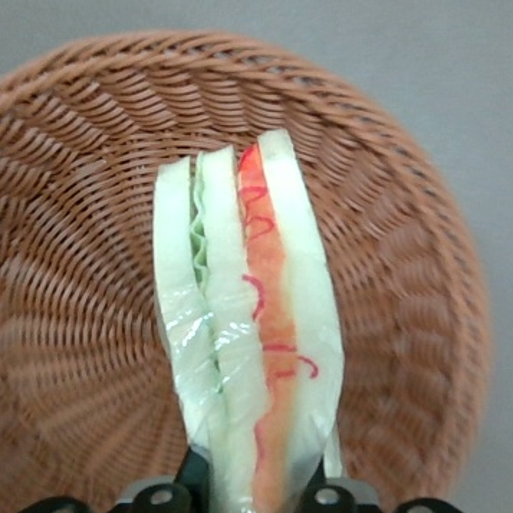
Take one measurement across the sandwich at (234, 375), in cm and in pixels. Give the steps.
Actual span ≈ 4.4 cm
Edge pixels: (174, 383), (344, 362)
Span in pixels = √((344 - 174)² + (383 - 362)²) = 171 px
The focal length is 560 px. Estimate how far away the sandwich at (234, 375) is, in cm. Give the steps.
Distance = focal length × actual span / span in pixels = 560 × 4.4 / 171 = 14.4 cm
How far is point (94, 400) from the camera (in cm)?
31.1
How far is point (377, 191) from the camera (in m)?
0.274
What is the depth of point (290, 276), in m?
0.151
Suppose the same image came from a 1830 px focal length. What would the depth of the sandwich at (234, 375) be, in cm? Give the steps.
Distance = focal length × actual span / span in pixels = 1830 × 4.4 / 171 = 47.1 cm
